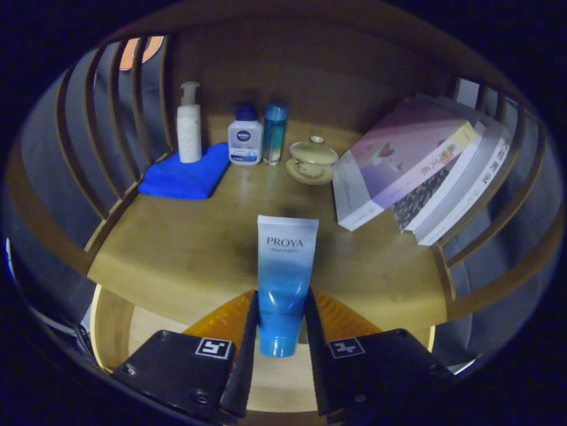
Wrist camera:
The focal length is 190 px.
1. For this image, determine the depth of the folded blue cloth at (186,174). In millimeters, please. Digits only.
275
2. Depth check: which is nearer the camera, the saucer at (310,177) or the wooden countertop at (173,254)?
wooden countertop
3. How far is the wooden countertop at (173,254) away from the white pump bottle at (189,124)? In millimeters, please. Digits only.
251
4. Guess how far the slim blue bottle at (274,133) is from the lens. In millimeters, please. Digits only.
294
5. If you stretched a string from the saucer at (310,177) straight to the folded blue cloth at (186,174), how long would it be? In millimeters, please. Digits only.
201
6. How far from the camera would you say the dark cap at (245,113) is? In millimeters, please. Digits only.
258
7. Work out how far the point at (179,239) is from the camera's viewpoint. In millimeters, please. Digits only.
215
8. What's the depth of the white pump bottle at (189,124) in this frame? In millimeters, please. Digits only.
272
